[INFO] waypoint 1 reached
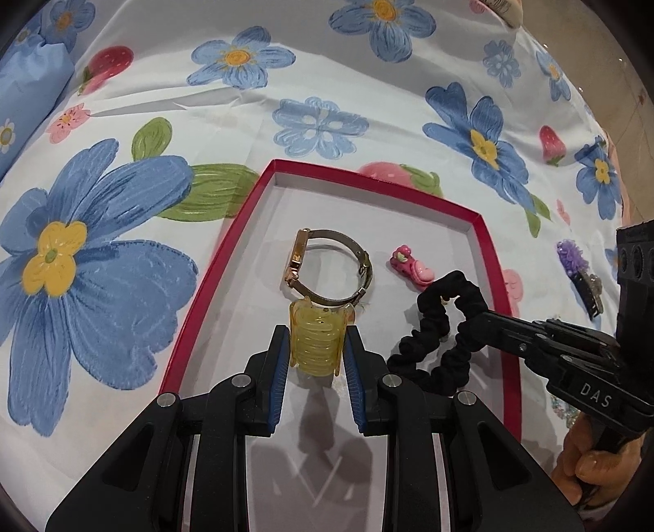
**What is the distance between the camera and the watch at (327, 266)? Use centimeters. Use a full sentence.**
Along the camera's viewing axis, the watch at (327, 266) is 18.1 centimetres out.

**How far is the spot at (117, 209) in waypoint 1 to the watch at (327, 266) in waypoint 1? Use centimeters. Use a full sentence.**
Measured in 3D, the distance from the spot at (117, 209) in waypoint 1 to the watch at (327, 266) in waypoint 1 is 17.9 centimetres.

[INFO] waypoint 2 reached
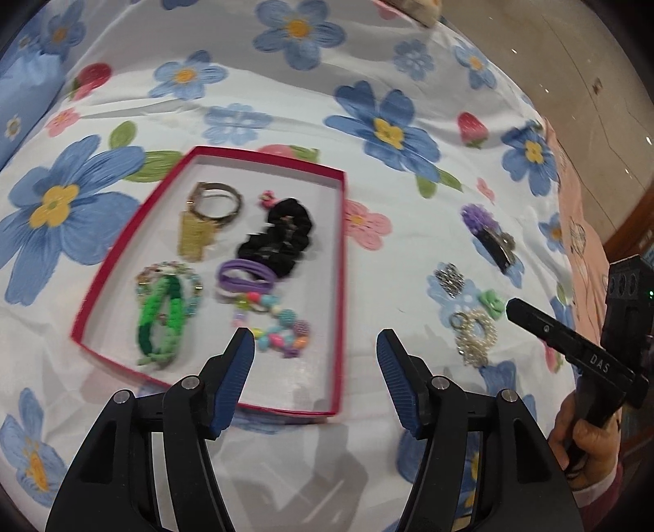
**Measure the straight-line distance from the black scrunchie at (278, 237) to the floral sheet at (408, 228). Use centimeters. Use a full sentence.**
The distance from the black scrunchie at (278, 237) to the floral sheet at (408, 228) is 18.5 centimetres.

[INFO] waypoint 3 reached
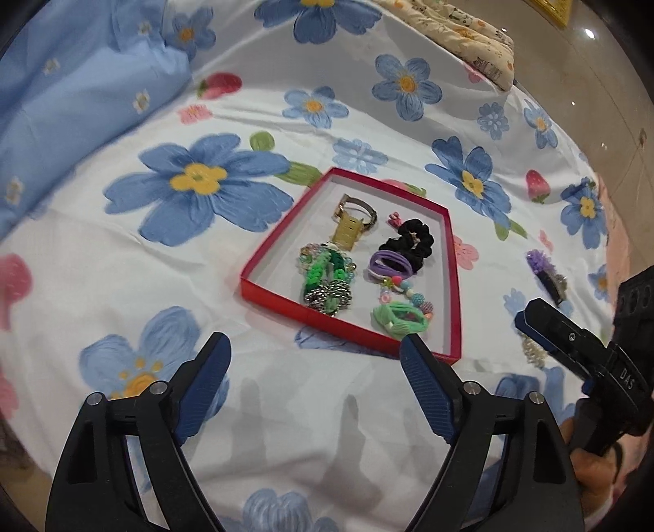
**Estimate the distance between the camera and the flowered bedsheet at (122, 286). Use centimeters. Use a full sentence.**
Seen from the camera, the flowered bedsheet at (122, 286) lies at a depth of 18.3 centimetres.

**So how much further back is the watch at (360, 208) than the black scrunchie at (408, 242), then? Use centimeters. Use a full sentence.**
The extra depth of the watch at (360, 208) over the black scrunchie at (408, 242) is 5.4 centimetres.

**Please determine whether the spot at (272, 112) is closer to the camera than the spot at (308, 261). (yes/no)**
No.

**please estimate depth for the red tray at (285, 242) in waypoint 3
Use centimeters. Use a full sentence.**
In camera coordinates, the red tray at (285, 242) in waypoint 3 has a depth of 28.5 centimetres.

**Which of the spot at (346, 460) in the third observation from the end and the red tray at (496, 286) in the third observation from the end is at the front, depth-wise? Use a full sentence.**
The nearer to the camera, of the spot at (346, 460) in the third observation from the end and the red tray at (496, 286) in the third observation from the end, is the spot at (346, 460) in the third observation from the end.

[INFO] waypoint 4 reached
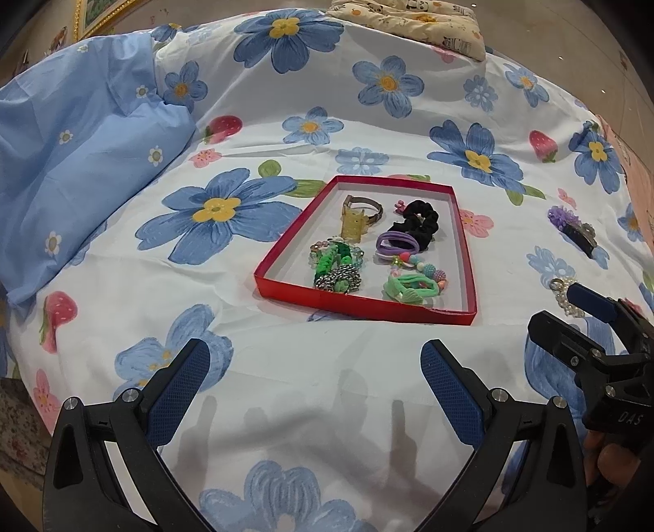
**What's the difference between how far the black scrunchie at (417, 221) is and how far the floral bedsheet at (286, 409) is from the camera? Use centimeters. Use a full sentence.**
The depth gap between the floral bedsheet at (286, 409) and the farther black scrunchie at (417, 221) is 18.7 centimetres.

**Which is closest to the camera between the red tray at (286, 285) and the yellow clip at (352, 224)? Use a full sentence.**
Comparing how far the red tray at (286, 285) and the yellow clip at (352, 224) are from the camera, the nearer is the red tray.

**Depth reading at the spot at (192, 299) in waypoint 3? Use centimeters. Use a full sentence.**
The camera is separated from the spot at (192, 299) in waypoint 3 by 20.2 centimetres.

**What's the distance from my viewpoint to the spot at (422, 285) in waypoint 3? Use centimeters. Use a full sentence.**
The picture puts the spot at (422, 285) in waypoint 3 at a depth of 28.1 centimetres.

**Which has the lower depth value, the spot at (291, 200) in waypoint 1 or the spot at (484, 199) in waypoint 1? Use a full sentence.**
From the camera's viewpoint, the closer of the spot at (291, 200) in waypoint 1 and the spot at (484, 199) in waypoint 1 is the spot at (291, 200) in waypoint 1.

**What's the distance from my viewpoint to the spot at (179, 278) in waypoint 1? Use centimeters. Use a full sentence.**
The scene depth at the spot at (179, 278) in waypoint 1 is 14.7 centimetres.

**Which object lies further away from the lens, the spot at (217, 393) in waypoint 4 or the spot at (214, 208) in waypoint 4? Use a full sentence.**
Comparing the spot at (214, 208) in waypoint 4 and the spot at (217, 393) in waypoint 4, the more distant object is the spot at (214, 208) in waypoint 4.

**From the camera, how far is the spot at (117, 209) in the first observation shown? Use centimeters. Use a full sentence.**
The camera is separated from the spot at (117, 209) in the first observation shown by 15.5 centimetres.

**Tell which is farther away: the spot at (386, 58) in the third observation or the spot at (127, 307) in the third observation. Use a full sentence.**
Of the two, the spot at (386, 58) in the third observation and the spot at (127, 307) in the third observation, the farther is the spot at (386, 58) in the third observation.

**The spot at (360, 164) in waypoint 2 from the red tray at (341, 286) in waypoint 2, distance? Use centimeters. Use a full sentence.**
The real-world distance between the spot at (360, 164) in waypoint 2 and the red tray at (341, 286) in waypoint 2 is approximately 24.2 centimetres.

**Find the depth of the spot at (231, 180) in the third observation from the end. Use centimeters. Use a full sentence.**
The distance between the lens and the spot at (231, 180) in the third observation from the end is 29.2 centimetres.

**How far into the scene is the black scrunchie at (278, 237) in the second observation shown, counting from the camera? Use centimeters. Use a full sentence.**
The black scrunchie at (278, 237) in the second observation shown has a depth from the camera of 23.9 centimetres.

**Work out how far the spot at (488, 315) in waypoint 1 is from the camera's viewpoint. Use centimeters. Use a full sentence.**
The picture puts the spot at (488, 315) in waypoint 1 at a depth of 12.6 centimetres.

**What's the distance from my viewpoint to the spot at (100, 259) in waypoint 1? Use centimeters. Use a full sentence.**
Relative to the camera, the spot at (100, 259) in waypoint 1 sits at a depth of 13.5 centimetres.

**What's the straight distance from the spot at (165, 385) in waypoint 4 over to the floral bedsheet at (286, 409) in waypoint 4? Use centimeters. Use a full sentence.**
Measured in 3D, the distance from the spot at (165, 385) in waypoint 4 to the floral bedsheet at (286, 409) in waypoint 4 is 7.5 centimetres.

